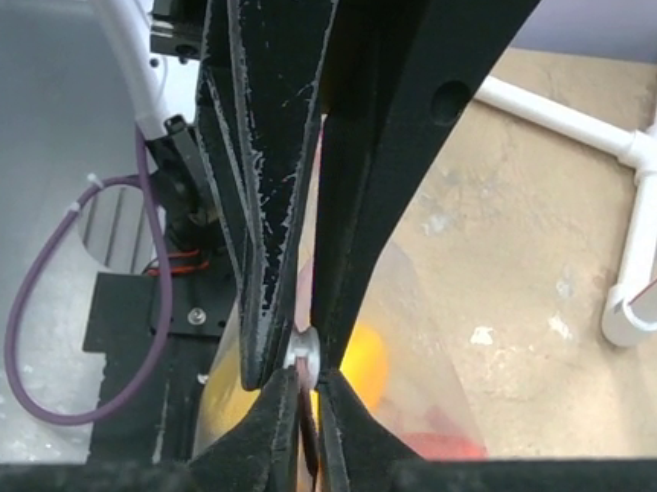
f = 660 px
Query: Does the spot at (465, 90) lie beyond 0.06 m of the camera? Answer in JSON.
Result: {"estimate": true}
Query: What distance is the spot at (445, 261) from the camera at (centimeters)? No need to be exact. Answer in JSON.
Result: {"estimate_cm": 57}
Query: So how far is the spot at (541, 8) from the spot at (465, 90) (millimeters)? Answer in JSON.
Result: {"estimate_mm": 646}
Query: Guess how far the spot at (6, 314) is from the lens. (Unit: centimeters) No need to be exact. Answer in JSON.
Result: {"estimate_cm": 49}
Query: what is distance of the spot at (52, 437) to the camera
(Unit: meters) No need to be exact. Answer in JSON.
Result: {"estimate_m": 0.45}
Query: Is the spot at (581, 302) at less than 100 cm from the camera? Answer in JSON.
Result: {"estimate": true}
